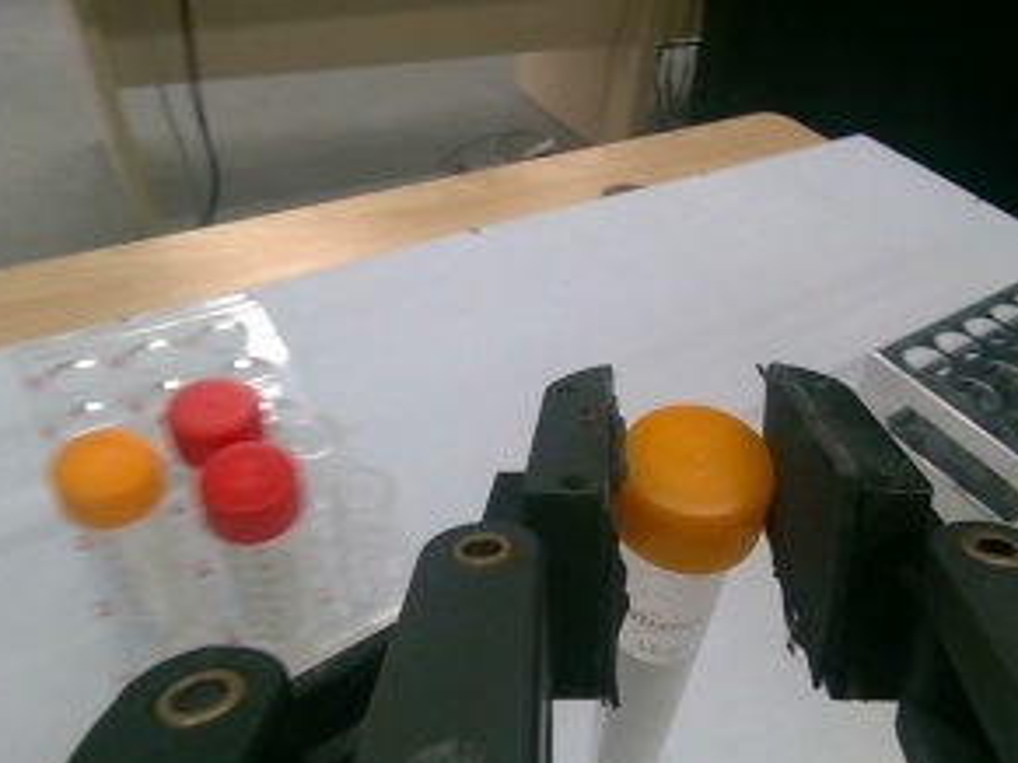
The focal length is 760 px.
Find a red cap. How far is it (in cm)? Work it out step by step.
Position in the image: (250, 474)
Edge pixels: (238, 444), (262, 539)
Size in pixels = √((262 − 238)² + (539 − 444)²) = 98 px
True size ≈ 2.2 cm
Depth = focal length × true size / size in pixels = 760 × 2.2 / 98 = 17.1 cm
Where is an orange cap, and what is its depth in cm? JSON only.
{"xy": [697, 484], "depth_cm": 10.0}
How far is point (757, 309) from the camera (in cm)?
45.7
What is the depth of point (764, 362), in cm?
42.0
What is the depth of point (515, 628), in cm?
6.2
